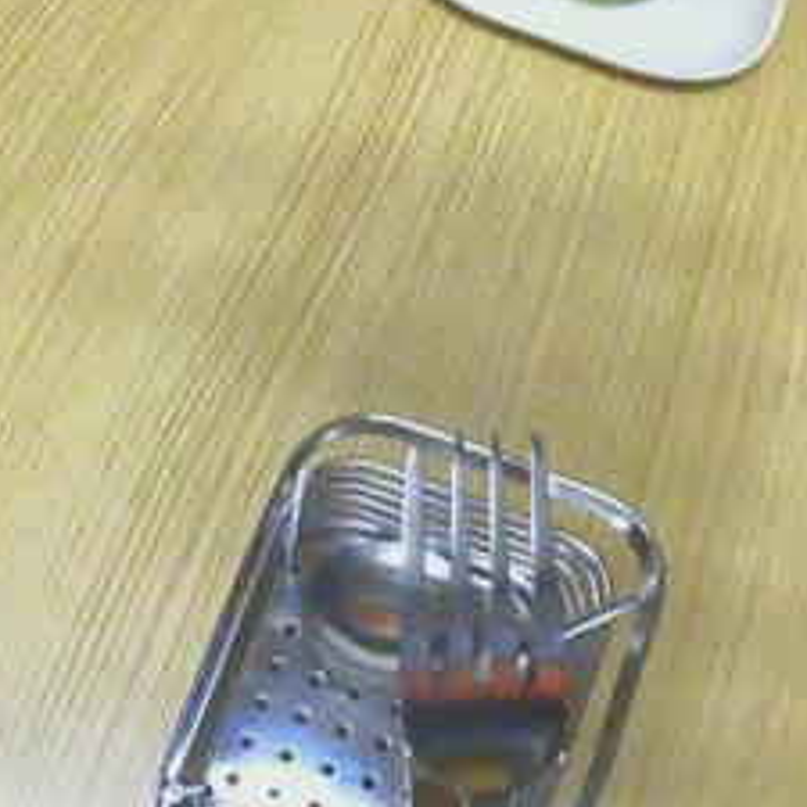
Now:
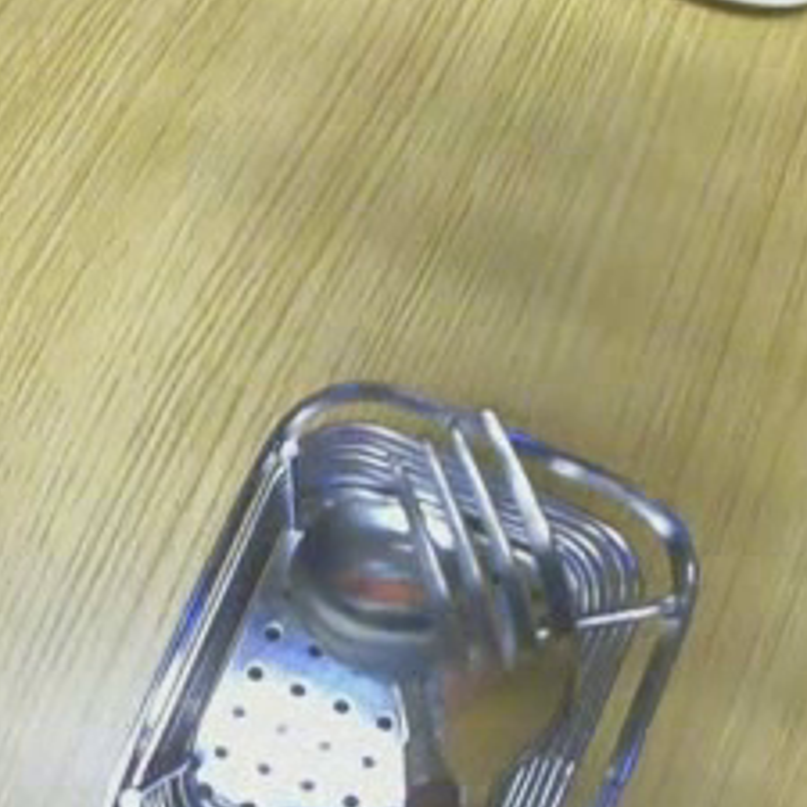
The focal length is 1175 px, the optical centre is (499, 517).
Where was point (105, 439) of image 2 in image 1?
[108, 496]
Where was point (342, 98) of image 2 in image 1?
[309, 179]
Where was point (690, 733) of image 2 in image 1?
[662, 745]
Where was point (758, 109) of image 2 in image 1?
[689, 173]
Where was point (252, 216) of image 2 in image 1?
[233, 289]
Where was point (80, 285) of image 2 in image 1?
[77, 355]
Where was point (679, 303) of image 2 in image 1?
[626, 355]
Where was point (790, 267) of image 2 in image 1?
[725, 319]
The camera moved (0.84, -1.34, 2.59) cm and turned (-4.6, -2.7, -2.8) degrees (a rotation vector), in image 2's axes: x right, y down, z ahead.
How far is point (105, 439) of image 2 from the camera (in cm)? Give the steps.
Match in image 1: (108, 496)
Lens distortion: too large to triangulate
Depth ≈ 27.6 cm
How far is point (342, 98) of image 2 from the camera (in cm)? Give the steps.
Match in image 1: (309, 179)
Lens distortion: too large to triangulate
Depth ≈ 30.2 cm
